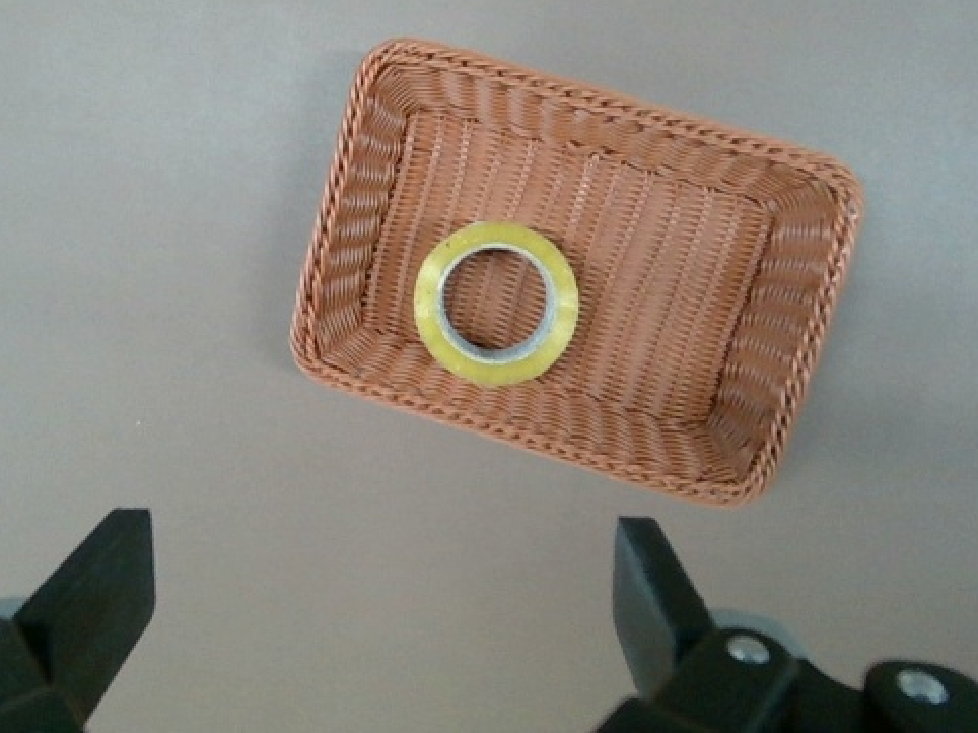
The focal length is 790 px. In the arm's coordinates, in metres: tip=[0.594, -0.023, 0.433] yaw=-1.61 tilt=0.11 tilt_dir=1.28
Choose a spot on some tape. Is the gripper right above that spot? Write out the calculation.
Tape: pixel (494, 303)
Spot straight below the gripper: (481, 308)
Gap right in the picture ≈ 0.010 m
Gap up in the picture ≈ 0.003 m
Picture right, in the arm's axes = (cos(yaw), sin(yaw)) = (cos(-1.61), sin(-1.61)) = (-0.039, -0.999)
Picture up, in the arm's axes = (-sin(yaw), cos(yaw)) = (0.999, -0.039)
Move = gap right · picture right + gap up · picture up = 0.010 · (-0.039, -0.999) + 0.003 · (0.999, -0.039) = (0.003, -0.010) m
New position = tip + move = (0.594, -0.023) + (0.003, -0.010) = (0.597, -0.033) m
Distance to move = √(0.003² + (-0.010)²) = 0.010 m
Lined up (within 0.02 m)? 0.010 < 0.02, so yes
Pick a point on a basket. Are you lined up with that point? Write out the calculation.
Basket: pixel (804, 325)
Spot straight below the gripper: (481, 308)
Gap right in the picture ≈ 0.213 m
Gap up in the picture ≈ -0.004 m
Picture right, in the arm's axes = (cos(yaw), sin(yaw)) = (cos(-1.61), sin(-1.61)) = (-0.039, -0.999)
Picture up, in the arm's axes = (-sin(yaw), cos(yaw)) = (0.999, -0.039)
Move = gap right · picture right + gap up · picture up = 0.213 · (-0.039, -0.999) + (-0.004) · (0.999, -0.039) = (-0.012, -0.213) m
New position = tip + move = (0.594, -0.023) + (-0.012, -0.213) = (0.582, -0.236) m
Distance to move = √((-0.012)² + (-0.213)²) = 0.213 m
Lined up (within 0.02 m)? 0.213 ≥ 0.02, so no
